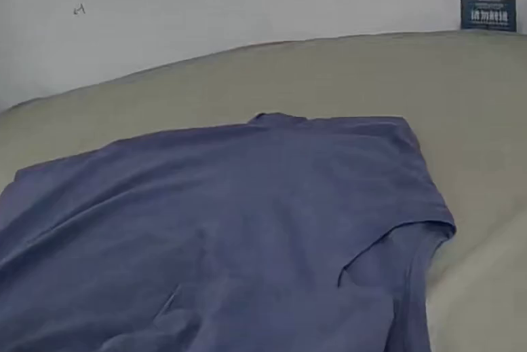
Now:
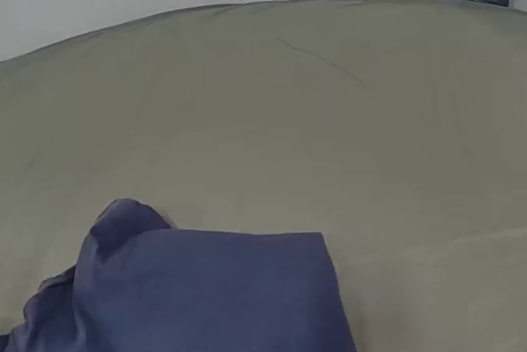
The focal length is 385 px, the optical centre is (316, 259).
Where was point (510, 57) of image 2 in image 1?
[510, 66]
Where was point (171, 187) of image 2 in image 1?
hidden
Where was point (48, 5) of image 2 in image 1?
[133, 39]
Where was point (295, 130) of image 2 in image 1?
[365, 109]
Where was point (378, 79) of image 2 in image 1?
[415, 83]
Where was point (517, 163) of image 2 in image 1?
[507, 119]
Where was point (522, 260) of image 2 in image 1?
[508, 159]
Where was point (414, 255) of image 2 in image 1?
[444, 157]
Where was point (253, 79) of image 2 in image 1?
[329, 86]
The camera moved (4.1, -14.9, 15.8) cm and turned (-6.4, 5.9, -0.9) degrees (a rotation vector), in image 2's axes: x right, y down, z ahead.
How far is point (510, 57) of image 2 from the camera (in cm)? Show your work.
Same point in image 1: (510, 66)
Lens distortion: too large to triangulate
Depth ≈ 45.8 cm
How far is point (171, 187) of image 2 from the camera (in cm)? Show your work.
Same point in image 1: hidden, so can't triangulate
Depth ≈ 28.4 cm
